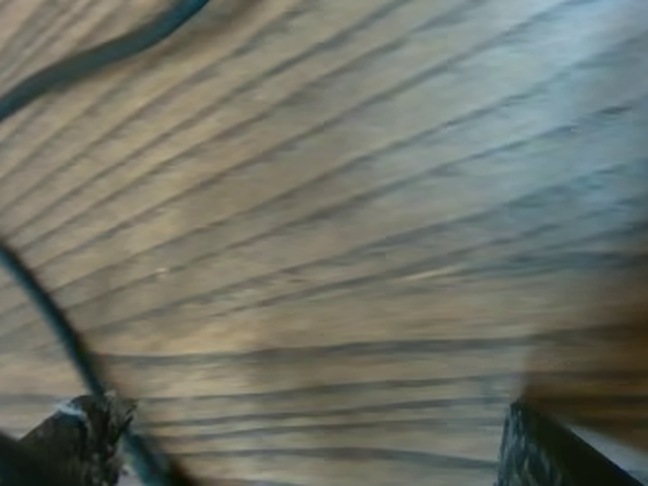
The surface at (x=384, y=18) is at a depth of 10.7 centimeters.
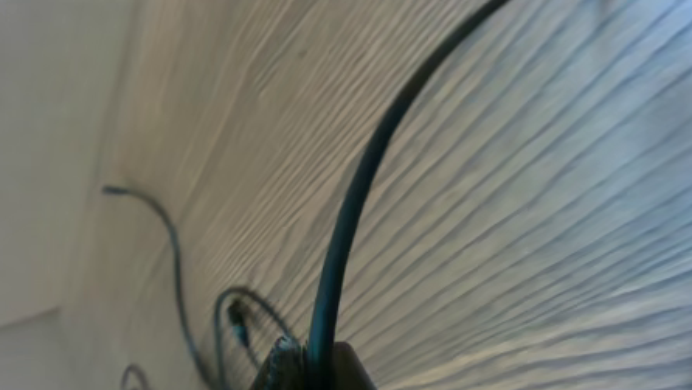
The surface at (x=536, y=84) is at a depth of 20.0 centimeters.
